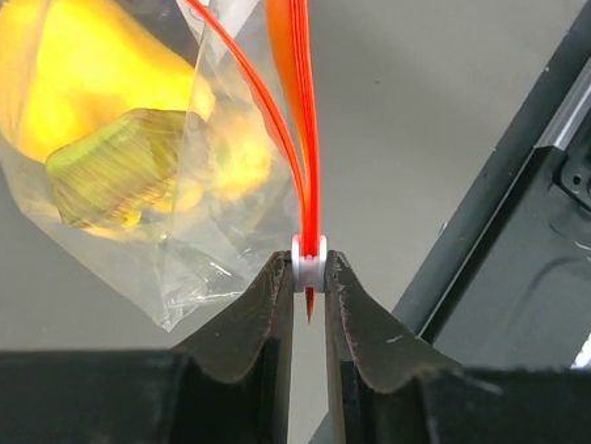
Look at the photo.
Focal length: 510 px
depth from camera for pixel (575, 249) 387 millimeters
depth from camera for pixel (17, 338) 303 millimeters
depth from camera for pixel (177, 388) 40 millimeters
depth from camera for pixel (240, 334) 88 millimeters
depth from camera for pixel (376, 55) 333 millimeters
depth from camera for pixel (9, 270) 297 millimeters
